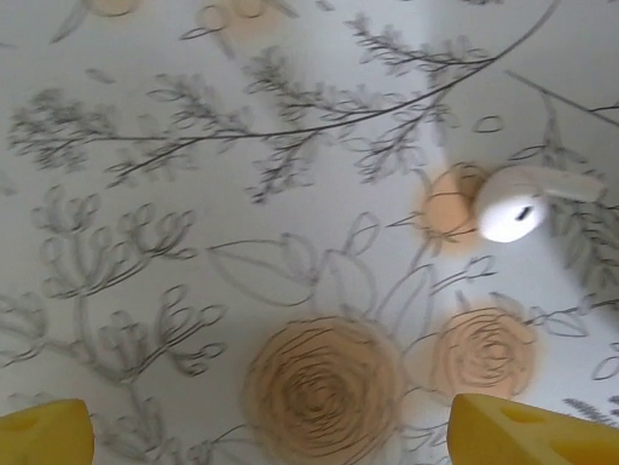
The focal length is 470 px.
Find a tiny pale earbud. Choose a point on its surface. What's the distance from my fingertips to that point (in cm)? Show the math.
Where the fingertips would meet: at (271, 421), depth ≈ 9.3 cm
Tiny pale earbud: at (510, 205), depth ≈ 10.2 cm
Forward = object depth - fingertip depth = 10.2 - 9.3 = 0.9 cm
Right of the fingertips ≈ 5.2 cm
Down from the fingertips ≈ -4.4 cm
Straight-line distance = √(forward² + right² + down²) = √(0.9² + 5.2² + (-4.4)²) = 6.9 cm
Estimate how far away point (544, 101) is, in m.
0.114
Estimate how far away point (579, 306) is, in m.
0.119
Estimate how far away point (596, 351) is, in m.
0.120
